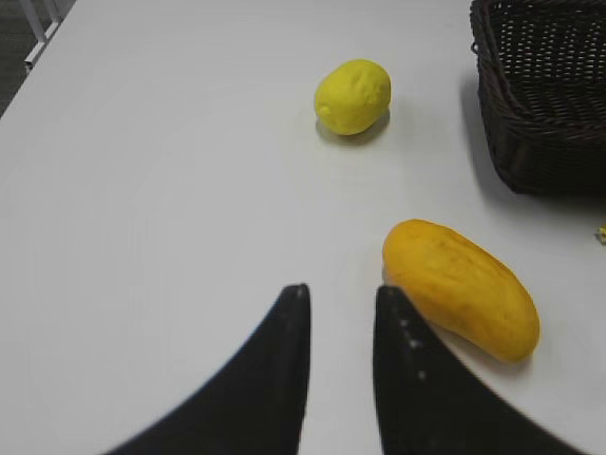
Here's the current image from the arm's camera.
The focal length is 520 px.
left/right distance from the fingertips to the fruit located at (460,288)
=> right: 8.0 centimeters
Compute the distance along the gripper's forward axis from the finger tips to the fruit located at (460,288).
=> 19.2 centimeters
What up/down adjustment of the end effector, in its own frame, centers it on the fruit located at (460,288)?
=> down: 10.8 centimeters
